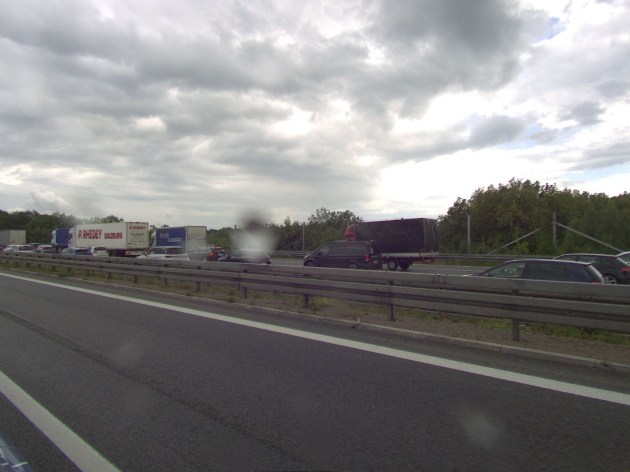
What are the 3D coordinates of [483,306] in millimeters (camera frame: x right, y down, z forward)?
(2411, 986, 5736)

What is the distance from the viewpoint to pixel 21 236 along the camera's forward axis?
228 feet

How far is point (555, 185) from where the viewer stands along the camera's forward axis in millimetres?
55157

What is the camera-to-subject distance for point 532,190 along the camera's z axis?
57896 mm

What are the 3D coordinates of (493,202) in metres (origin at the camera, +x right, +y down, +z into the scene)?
(25.58, -4.63, 57.54)

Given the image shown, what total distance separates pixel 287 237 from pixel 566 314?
148ft

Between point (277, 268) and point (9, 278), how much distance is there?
1398cm

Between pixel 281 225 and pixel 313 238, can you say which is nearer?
pixel 313 238

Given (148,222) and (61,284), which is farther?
(148,222)

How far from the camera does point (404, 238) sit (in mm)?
24977

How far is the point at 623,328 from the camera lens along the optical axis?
4688mm

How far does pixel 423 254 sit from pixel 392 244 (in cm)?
215

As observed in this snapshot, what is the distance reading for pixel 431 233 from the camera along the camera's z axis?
78.5 feet

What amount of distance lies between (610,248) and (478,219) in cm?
2636

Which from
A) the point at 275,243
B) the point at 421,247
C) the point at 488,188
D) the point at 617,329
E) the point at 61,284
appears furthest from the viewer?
the point at 488,188

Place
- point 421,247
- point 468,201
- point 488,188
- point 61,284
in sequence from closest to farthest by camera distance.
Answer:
point 61,284 < point 421,247 < point 488,188 < point 468,201

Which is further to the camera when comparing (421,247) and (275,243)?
(275,243)

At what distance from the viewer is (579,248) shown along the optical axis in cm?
3287

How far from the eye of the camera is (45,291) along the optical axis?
1159cm

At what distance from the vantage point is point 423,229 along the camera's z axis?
24228 millimetres

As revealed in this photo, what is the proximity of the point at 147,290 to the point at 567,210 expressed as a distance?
55.7m

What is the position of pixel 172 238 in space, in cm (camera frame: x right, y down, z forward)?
(-1581, 27, 4305)

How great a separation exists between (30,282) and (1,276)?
4.01 meters
